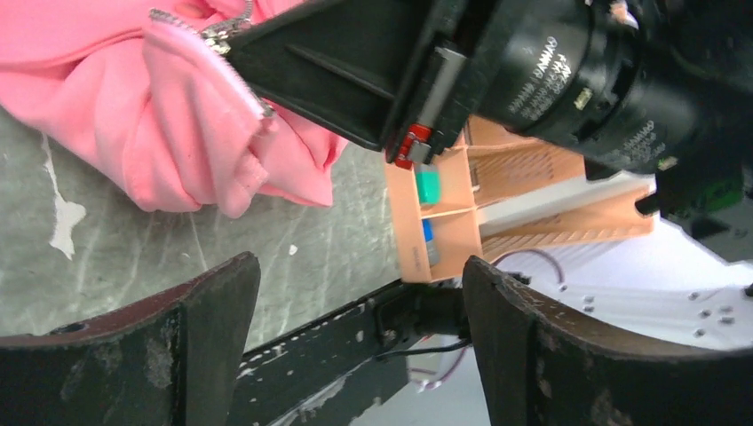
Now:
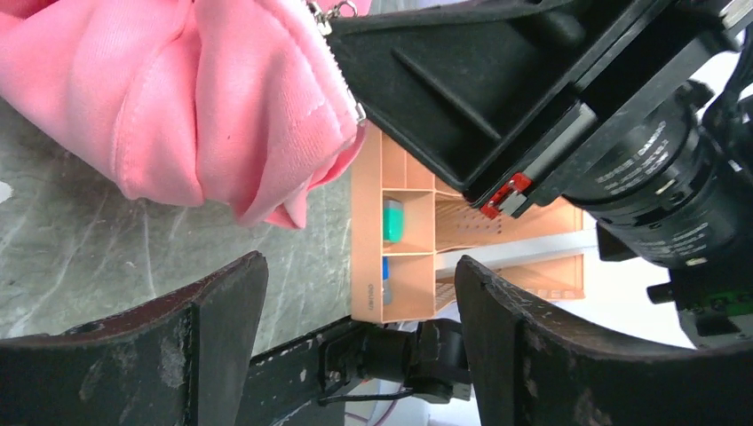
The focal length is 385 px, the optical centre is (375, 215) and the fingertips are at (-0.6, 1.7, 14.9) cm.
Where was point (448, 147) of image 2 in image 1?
[366, 113]
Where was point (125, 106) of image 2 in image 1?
[127, 145]
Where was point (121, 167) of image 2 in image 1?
[133, 190]
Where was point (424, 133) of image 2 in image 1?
[342, 107]
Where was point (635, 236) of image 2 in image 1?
[591, 151]
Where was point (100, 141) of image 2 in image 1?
[119, 173]
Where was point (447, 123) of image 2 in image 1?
[358, 94]
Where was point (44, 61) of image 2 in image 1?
[78, 117]
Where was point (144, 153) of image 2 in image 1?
[147, 178]
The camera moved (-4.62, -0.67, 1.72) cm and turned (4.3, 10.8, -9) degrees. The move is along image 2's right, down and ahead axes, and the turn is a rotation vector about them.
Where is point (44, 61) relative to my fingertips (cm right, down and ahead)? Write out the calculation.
In image 1: (78, 117)
Lens distortion: small
Without the rotation = (78, 117) rotated by (-4.3, -10.8, 9) degrees = (-28, 74)
Shift in x = -28 - 44 = -72 px
Pixels from centre = -28 - 375 = -403 px
Depth = (focal length · move right - pixels from centre · move ahead) / shift = (385 · (-4.62) - (-403) · 1.72) / (-72) = (-1778.7 - (-693.16)) / (-72) = -1085.54 / (-72) = 15.1 cm
Right of the camera ≈ -13.2 cm
Down from the camera ≈ -6.1 cm
From the fingertips = (right, down, depth) - fingertips = (-13.2, -6.1, 15.1) - (-0.6, 1.7, 14.9) = (-12.6, -7.8, 0.2) cm
Would the fingertips close on that exact spot? no
